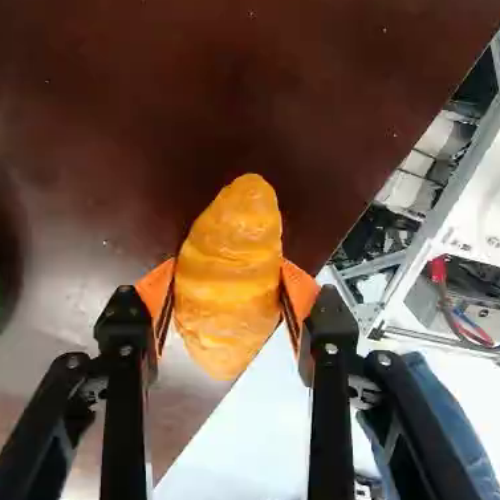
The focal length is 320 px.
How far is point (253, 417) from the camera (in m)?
1.424
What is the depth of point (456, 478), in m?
0.081
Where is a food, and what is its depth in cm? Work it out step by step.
Location: (231, 253)
Opposite edges: (176, 273), (279, 278)
Size in pixels = sqrt((279 - 176)^2 + (278 - 273)^2) = 103 px
True size: about 5.5 cm
Distance from the camera = focal length * true size / size in pixels = 320 * 5.5 / 103 = 17.1 cm
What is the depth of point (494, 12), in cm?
14.9
